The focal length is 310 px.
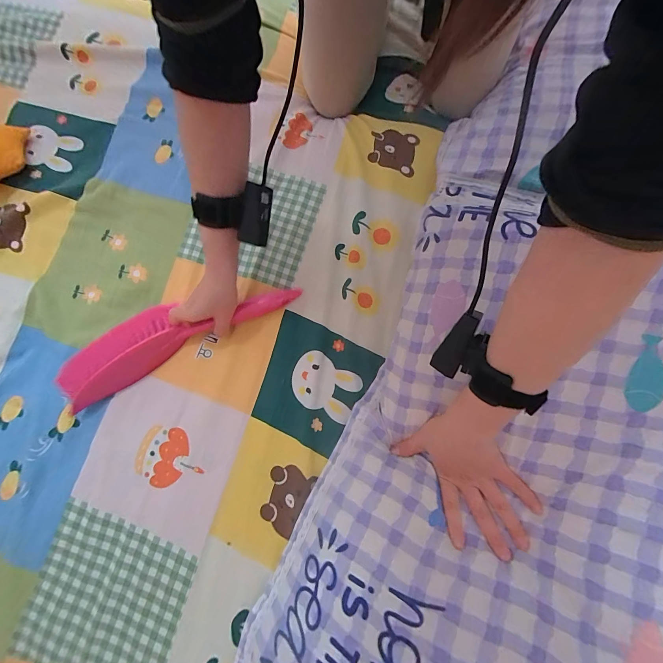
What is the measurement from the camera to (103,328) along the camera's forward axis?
506 millimetres

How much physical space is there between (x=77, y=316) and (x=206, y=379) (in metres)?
0.255

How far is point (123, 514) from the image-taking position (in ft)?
1.435

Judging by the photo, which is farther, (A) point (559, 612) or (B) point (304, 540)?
(B) point (304, 540)

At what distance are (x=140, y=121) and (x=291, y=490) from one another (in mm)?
730

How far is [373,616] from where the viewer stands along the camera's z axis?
12.63 inches

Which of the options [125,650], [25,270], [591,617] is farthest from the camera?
[25,270]

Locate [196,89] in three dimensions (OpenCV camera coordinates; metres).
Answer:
(-0.144, -0.258, 0.330)

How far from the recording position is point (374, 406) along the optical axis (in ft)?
1.460

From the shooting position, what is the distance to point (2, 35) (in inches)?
26.92

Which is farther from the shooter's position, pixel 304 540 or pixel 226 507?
pixel 226 507

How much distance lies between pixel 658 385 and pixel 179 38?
59.4 cm

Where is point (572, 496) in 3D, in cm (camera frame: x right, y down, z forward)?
(25.9, 17.8, 33.3)

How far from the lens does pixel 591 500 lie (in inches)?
12.85

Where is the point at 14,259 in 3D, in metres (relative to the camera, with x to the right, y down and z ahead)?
(-0.547, -0.124, 0.535)

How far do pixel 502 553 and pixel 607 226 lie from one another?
1.147ft

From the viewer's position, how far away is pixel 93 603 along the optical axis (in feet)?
1.358

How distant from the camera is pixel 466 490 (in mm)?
373

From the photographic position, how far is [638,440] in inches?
12.49

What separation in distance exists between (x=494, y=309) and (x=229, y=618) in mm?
516

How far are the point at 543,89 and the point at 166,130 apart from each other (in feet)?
2.085

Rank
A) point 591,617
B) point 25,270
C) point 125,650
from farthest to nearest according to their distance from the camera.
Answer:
1. point 25,270
2. point 125,650
3. point 591,617
